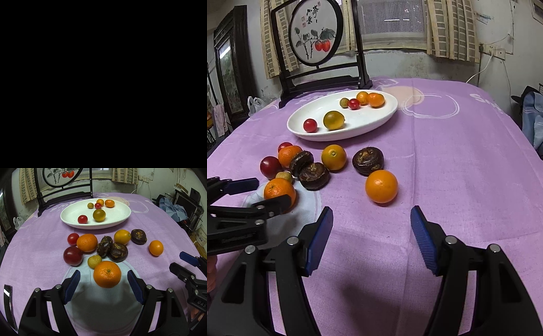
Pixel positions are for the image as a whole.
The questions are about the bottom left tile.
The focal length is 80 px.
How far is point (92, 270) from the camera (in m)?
0.150
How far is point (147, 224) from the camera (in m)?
0.251
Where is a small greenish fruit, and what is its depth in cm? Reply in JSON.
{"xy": [94, 261], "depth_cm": 13.9}
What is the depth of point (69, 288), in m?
0.072
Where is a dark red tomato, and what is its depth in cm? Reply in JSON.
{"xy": [72, 256], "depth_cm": 13.6}
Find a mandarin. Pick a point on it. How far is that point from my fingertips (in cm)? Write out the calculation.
Where the fingertips would meet: at (103, 270), depth ≈ 13.1 cm
Mandarin: at (107, 274), depth ≈ 11.0 cm
Forward = object depth - fingertip depth = 11.0 - 13.1 = -2.1 cm
Right of the fingertips ≈ 0.6 cm
Down from the fingertips ≈ 0.0 cm
Distance = √(forward² + right² + down²) = √((-2.1)² + 0.6² + 0.0²) = 2.2 cm
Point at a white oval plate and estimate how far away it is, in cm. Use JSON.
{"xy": [120, 219], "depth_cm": 19.4}
